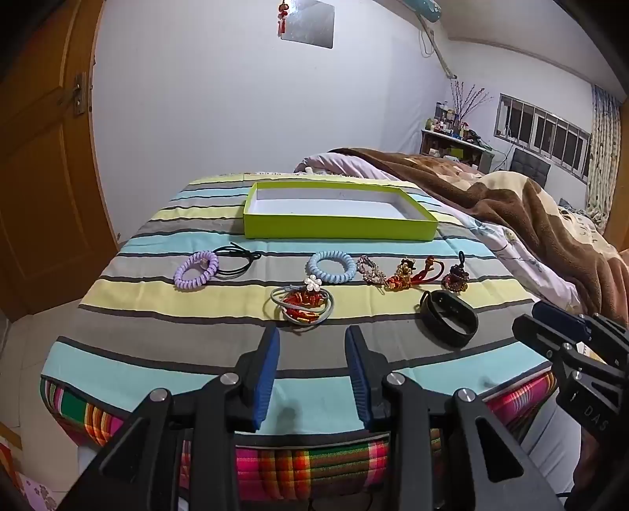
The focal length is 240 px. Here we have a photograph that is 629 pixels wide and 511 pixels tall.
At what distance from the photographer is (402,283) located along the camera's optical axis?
246 mm

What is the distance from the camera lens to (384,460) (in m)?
0.111

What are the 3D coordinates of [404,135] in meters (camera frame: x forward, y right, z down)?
(1.939, 0.902, -1.298)

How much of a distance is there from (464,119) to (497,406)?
2948 millimetres

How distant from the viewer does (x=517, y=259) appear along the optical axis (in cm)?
44.8

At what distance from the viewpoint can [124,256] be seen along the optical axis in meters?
0.258

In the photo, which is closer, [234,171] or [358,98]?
[234,171]

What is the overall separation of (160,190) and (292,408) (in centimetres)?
137.2

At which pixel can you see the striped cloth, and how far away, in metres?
[165, 318], 0.189 metres

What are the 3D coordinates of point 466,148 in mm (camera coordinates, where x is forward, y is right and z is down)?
(1910, 1623, -1272)

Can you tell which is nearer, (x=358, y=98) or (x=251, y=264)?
(x=251, y=264)

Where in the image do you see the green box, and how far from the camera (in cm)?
(338, 228), 30.9 cm

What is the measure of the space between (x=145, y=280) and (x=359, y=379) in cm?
24.9

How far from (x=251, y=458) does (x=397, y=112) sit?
2.365 meters

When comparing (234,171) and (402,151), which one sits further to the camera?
(402,151)

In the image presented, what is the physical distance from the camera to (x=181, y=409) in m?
0.063

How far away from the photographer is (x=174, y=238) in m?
0.297

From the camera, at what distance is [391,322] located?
207 mm

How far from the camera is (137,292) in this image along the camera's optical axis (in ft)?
0.688
